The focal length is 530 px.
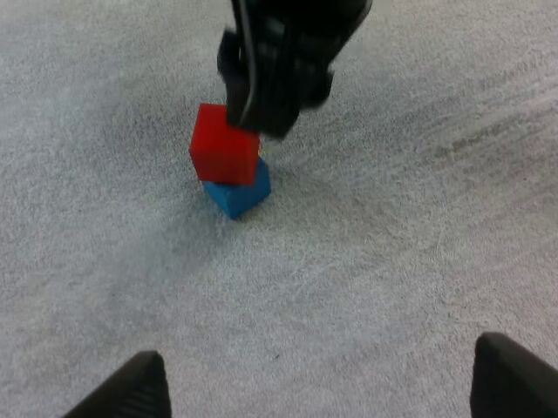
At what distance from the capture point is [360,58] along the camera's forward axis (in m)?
0.43

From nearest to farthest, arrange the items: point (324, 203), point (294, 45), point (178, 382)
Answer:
point (294, 45)
point (178, 382)
point (324, 203)

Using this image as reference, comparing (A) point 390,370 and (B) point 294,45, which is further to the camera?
(A) point 390,370

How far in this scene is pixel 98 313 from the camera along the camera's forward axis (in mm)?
342

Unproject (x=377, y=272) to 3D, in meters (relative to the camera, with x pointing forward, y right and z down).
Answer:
(0.353, 0.058, 0.036)

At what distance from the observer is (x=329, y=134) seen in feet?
1.30

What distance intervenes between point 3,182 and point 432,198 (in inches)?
11.97

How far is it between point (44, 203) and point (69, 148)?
4.5cm

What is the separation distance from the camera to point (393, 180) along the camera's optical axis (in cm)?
38.1

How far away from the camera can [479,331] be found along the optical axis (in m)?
0.34

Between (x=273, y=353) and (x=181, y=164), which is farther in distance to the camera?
(x=181, y=164)

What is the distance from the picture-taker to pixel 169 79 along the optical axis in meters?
0.42

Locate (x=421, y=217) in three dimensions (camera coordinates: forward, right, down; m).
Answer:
(0.369, 0.091, -0.001)

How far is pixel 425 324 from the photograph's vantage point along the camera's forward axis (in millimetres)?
339

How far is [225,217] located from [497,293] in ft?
0.62

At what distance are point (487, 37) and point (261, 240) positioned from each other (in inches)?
10.01

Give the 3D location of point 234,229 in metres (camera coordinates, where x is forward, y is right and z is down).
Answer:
(0.365, -0.039, 0.008)

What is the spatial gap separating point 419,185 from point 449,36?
0.467 feet

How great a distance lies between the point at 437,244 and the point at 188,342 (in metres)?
0.18

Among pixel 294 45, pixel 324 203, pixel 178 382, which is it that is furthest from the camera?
pixel 324 203

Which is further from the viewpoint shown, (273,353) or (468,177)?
(468,177)

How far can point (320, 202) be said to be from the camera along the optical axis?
1.226ft

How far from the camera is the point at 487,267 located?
35.5cm
